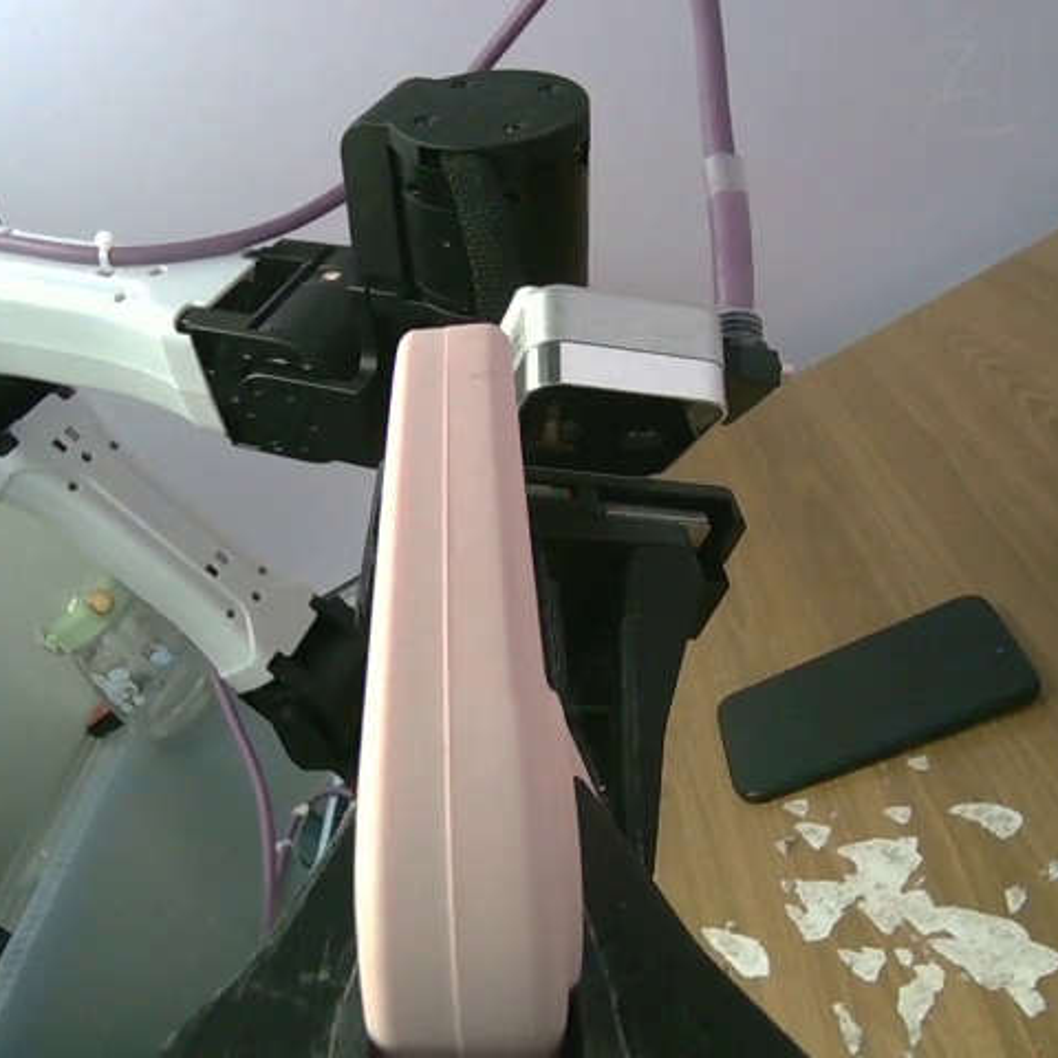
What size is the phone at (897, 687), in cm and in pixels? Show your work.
True size ≈ 14.6 cm
Edge pixels: (726, 755), (1015, 642)
Size in pixels = √((1015 - 726)² + (755 - 642)²) = 310 px
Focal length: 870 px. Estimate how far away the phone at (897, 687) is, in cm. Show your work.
Depth = focal length × true size / size in pixels = 870 × 14.6 / 310 = 41.0 cm
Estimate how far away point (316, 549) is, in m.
0.883
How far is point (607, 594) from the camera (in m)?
0.219
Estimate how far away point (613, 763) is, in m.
0.198
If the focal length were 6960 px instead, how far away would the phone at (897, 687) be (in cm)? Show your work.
Depth = focal length × true size / size in pixels = 6960 × 14.6 / 310 = 327.8 cm
